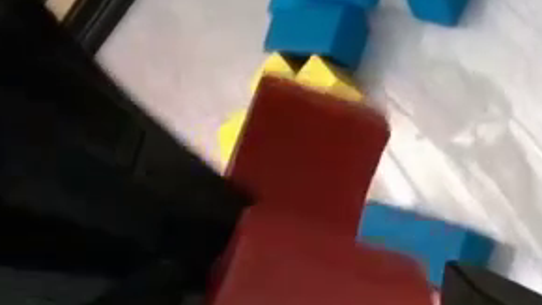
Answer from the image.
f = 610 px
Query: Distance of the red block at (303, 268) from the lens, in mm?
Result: 89
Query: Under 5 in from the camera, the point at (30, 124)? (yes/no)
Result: Yes.
